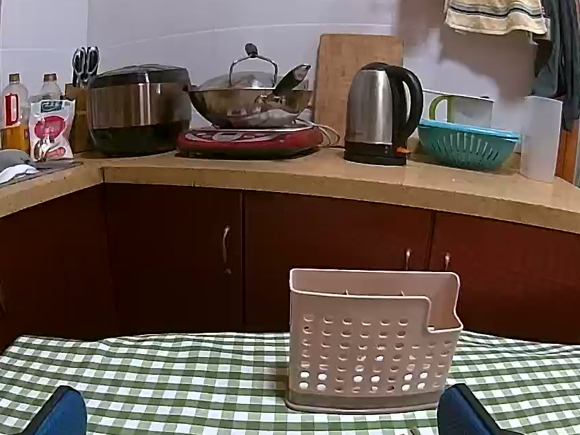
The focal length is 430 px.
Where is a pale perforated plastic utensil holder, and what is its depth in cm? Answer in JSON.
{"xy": [372, 337], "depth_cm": 41.0}
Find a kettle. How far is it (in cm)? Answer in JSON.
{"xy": [384, 117], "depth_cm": 86.7}
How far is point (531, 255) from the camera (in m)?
0.662
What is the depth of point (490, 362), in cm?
52.2
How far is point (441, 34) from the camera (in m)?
1.037
